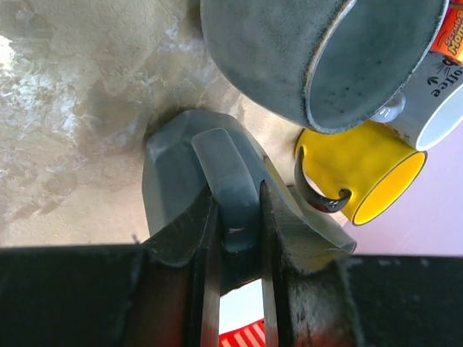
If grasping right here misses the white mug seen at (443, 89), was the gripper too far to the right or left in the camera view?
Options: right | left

left

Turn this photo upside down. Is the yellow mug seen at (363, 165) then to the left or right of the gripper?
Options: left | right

left

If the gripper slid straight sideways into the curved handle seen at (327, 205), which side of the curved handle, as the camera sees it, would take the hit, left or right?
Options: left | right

left

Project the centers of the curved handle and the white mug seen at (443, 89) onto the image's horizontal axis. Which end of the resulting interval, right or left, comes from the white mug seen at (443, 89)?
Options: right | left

right

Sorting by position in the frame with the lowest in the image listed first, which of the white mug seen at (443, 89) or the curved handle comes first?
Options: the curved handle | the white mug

the curved handle

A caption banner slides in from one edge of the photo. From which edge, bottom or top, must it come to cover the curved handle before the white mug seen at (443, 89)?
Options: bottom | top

bottom

